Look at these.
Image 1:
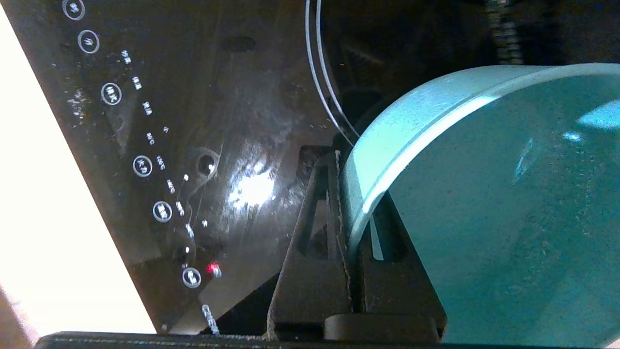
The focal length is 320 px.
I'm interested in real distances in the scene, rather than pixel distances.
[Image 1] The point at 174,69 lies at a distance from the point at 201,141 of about 4.6 cm.
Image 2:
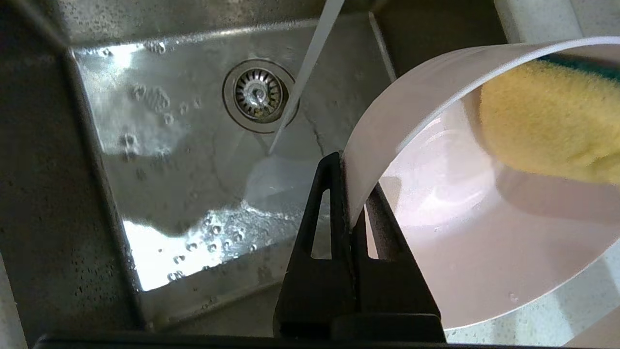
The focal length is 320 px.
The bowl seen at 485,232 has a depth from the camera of 17.8 cm.
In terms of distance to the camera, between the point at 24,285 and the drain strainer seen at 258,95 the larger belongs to the drain strainer seen at 258,95.
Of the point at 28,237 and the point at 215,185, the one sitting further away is the point at 215,185.
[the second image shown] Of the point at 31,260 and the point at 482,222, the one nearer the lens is the point at 482,222.
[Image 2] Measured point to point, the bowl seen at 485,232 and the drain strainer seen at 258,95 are 39.4 cm apart.
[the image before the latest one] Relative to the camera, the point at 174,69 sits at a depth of 19.1 cm.
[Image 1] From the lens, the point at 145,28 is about 18.6 cm away.
